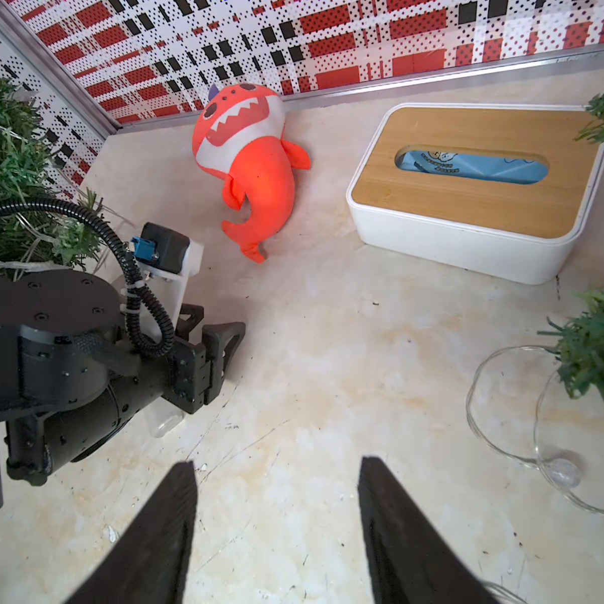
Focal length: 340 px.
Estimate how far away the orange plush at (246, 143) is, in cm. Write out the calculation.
Physical size: about 18.0 cm
Endpoints: (225, 88), (280, 229)
Size in the image = sqrt((280 - 225)^2 + (229 - 88)^2) = 151 px
Depth = focal length * physical size / size in the image = 340 * 18.0 / 151 = 40.5 cm
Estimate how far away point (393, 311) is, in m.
0.32
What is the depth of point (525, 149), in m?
0.28
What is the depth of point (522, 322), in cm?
27.8
